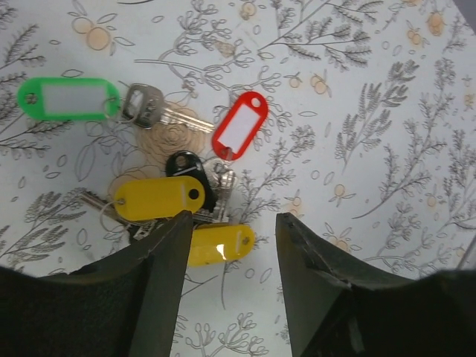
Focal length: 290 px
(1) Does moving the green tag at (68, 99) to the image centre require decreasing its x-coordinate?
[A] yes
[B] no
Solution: B
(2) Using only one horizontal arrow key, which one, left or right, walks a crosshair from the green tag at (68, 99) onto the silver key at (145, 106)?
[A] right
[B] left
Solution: A
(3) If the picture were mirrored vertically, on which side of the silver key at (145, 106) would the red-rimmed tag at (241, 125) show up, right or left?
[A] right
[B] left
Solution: A
